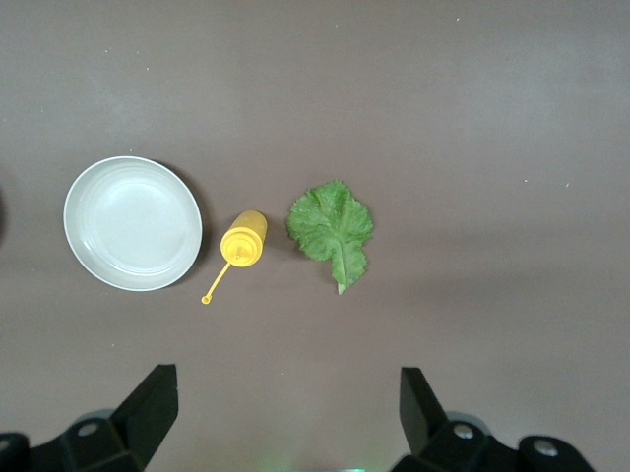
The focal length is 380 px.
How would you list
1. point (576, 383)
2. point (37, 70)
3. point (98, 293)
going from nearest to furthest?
point (37, 70) < point (98, 293) < point (576, 383)

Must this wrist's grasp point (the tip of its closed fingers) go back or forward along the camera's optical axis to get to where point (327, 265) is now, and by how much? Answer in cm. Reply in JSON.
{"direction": "forward", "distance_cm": 42.6}

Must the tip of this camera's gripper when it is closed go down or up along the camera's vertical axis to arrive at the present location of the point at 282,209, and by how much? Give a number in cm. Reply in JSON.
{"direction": "up", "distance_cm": 10.1}

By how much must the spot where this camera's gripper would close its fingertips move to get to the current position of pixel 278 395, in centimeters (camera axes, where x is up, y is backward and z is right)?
(-20.7, -47.6, -5.6)

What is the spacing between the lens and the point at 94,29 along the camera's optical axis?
510mm

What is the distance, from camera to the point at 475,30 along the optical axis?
518 millimetres

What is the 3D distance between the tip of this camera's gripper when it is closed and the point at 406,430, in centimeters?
5.1

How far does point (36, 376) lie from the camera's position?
0.62 m

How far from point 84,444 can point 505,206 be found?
59.5 cm

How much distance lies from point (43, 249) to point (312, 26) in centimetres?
51.7

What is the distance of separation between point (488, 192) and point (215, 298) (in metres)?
0.45

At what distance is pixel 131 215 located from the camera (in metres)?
0.56

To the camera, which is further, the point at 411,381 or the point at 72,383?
the point at 72,383

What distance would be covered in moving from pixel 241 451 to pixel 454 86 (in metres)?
0.69

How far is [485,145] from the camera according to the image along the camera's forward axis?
55.2 centimetres

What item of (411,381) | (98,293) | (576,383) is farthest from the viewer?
(576,383)

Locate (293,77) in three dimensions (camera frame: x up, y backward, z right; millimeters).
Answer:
(223, -527, -33)

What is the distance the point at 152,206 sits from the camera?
0.56m

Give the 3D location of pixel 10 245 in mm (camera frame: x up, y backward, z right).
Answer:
(-12, -576, -469)

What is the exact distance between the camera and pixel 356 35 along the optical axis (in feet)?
1.70

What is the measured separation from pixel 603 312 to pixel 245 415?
0.62 metres

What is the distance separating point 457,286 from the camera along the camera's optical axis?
0.60 meters

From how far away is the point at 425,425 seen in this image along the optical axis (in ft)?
0.38

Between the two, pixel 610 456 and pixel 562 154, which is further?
pixel 610 456

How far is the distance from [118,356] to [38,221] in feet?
0.80

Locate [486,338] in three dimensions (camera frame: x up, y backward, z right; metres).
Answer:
(-0.166, -0.621, 0.277)

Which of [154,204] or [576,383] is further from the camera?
[576,383]
